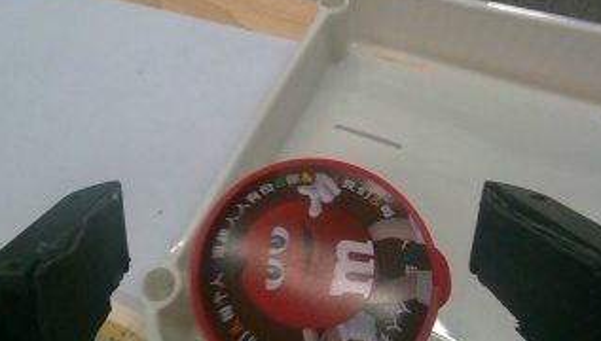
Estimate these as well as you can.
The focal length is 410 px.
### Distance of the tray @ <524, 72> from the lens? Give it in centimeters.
~22.4 centimeters

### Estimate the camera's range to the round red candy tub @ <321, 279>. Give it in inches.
~4.1 inches

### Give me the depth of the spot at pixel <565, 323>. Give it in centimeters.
~7.5 centimeters

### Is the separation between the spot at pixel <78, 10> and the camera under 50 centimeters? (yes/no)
Yes

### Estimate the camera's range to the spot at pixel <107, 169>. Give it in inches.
~8.5 inches

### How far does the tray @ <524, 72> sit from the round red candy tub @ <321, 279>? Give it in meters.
~0.180 meters

